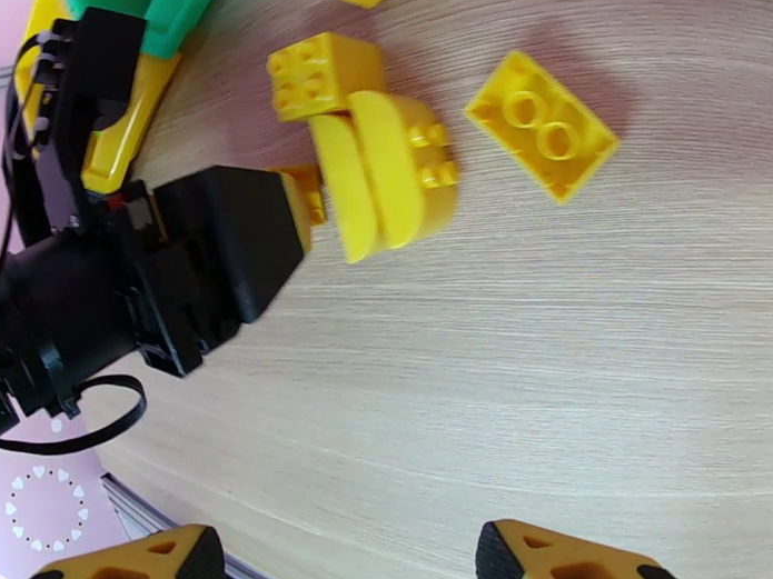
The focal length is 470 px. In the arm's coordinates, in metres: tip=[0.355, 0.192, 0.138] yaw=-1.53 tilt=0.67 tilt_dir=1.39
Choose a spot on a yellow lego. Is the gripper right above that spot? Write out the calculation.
Yellow lego: pixel (557, 139)
Going straight down, the gripper lands at: (535, 351)
Gap right in the picture ≈ 0.007 m
Gap up in the picture ≈ 0.086 m
Picture right, in the arm's axes = (cos(yaw), sin(yaw)) = (cos(-1.53), sin(-1.53)) = (0.041, -0.999)
Picture up, in the arm's axes = (-sin(yaw), cos(yaw)) = (0.999, 0.041)
Move = gap right × picture right + gap up × picture up = 0.007 × (0.041, -0.999) + 0.086 × (0.999, 0.041) = (0.086, -0.003) m
Target = tip + move = (0.355, 0.192) + (0.086, -0.003) = (0.441, 0.189) m
Length of the move = √(0.086² + (-0.003)²) = 0.086 m
Lined up (within 0.02 m)? 0.086 ≥ 0.02, so no
